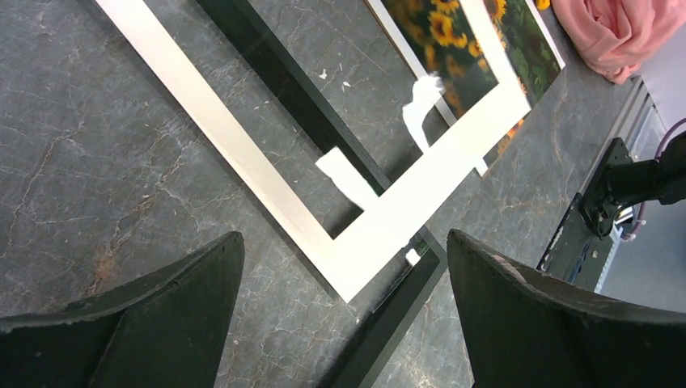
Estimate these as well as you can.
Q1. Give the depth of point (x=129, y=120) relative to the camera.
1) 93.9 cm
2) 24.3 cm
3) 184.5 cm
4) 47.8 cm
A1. 2)

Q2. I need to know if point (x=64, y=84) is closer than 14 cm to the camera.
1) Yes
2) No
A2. 2)

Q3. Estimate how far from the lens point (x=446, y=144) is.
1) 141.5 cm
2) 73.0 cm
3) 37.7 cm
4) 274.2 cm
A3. 3)

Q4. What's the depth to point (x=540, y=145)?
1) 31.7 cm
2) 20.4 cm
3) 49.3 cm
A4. 3)

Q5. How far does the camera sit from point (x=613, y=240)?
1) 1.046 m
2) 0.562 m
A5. 2)

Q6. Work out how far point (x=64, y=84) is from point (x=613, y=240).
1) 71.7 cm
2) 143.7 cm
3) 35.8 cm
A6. 1)

